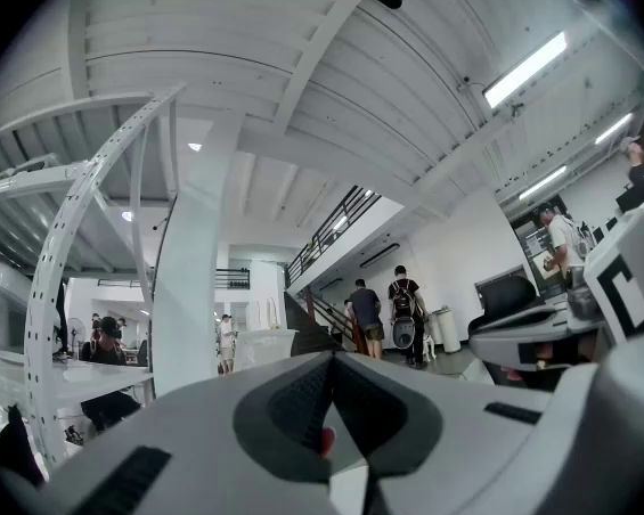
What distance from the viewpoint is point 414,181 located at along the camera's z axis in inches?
91.58

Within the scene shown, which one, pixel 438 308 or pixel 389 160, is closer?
pixel 389 160

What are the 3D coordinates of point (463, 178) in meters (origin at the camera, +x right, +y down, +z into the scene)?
(2.352, -1.384, 2.270)

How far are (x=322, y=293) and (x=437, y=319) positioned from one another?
12.497 feet

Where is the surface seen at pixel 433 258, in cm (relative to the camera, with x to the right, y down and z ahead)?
(228.9, -1.4, 314.9)

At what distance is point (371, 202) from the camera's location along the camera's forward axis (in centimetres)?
327.2

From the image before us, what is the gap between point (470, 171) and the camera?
2.125 metres

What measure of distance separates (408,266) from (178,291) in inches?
156.02

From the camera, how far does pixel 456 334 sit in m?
2.409

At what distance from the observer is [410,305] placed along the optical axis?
92.98 inches

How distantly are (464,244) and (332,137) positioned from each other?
2.931 meters

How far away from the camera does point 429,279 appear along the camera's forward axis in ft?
10.462

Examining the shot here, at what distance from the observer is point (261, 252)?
6.606 m

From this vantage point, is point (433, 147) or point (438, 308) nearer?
point (433, 147)

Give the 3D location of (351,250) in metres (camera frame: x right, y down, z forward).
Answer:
(0.615, -0.158, 3.544)

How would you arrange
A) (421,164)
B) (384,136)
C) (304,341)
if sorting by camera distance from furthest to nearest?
(304,341)
(421,164)
(384,136)

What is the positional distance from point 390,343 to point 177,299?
4.491 m

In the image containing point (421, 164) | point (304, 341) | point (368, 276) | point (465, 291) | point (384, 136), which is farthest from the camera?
point (368, 276)

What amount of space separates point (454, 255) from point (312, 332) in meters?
3.517

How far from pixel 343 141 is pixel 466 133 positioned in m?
1.648

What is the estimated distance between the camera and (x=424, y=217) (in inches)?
122.99

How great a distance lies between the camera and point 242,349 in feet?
2.726

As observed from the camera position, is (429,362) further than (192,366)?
Yes
